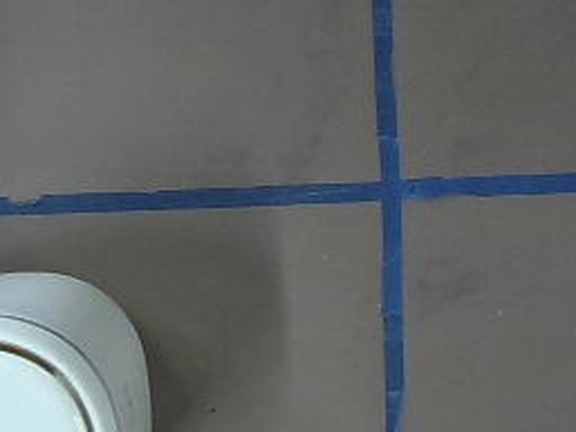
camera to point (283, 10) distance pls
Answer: It's about 499 millimetres away.
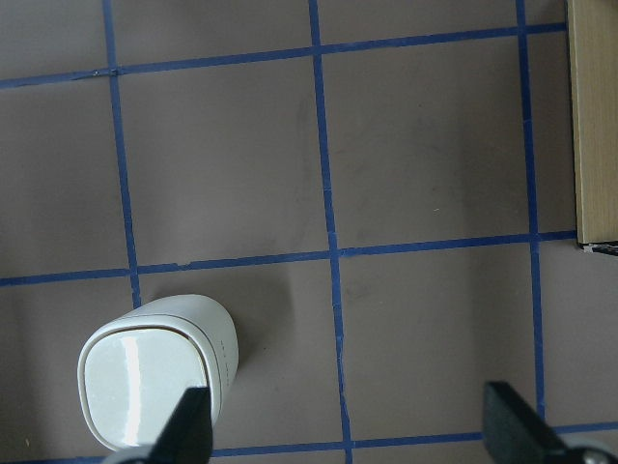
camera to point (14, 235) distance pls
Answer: It's about 541 millimetres away.
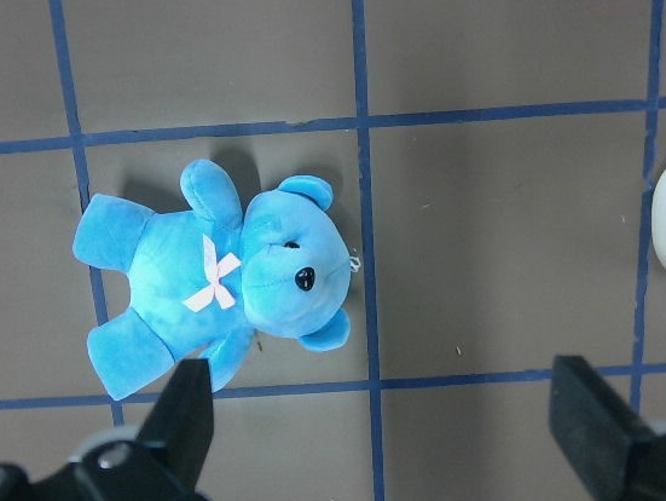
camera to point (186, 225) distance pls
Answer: It's about 419 millimetres away.
